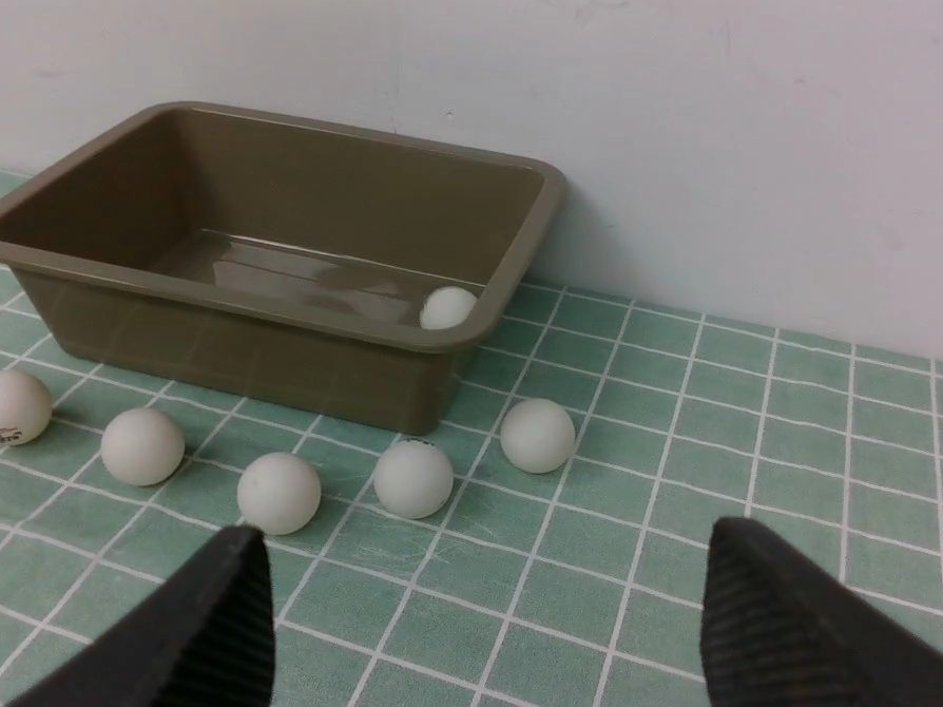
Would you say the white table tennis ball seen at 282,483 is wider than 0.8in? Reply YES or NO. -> YES.
